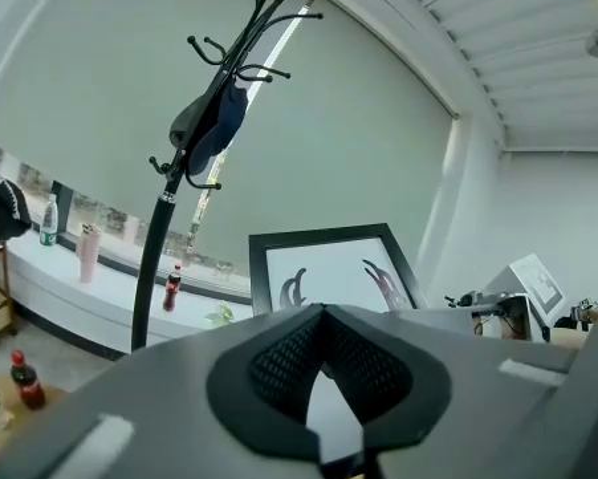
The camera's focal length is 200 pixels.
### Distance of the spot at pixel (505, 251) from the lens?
About 186.1 centimeters.

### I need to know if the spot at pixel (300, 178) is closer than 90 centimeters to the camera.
No.

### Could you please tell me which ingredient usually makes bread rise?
Yeast.

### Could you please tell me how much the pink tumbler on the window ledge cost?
I'm sorry, but the photo can't show what the pink tumbler cost.

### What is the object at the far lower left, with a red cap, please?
A bottle of dark soda.

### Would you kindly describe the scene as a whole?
This is a tilted, wide-angle view of a bright room with white walls and large pale blinds drawn over the windows. Drinks stand along a white ledge, a tall black stand with hooks rises on the left, and a black-framed picture sits near the middle. A dark gripper reaches in from the bottom over a grey surface.

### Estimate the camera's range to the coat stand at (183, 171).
About 49.4 centimeters.

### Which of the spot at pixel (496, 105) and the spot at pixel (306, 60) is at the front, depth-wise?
The spot at pixel (306, 60).

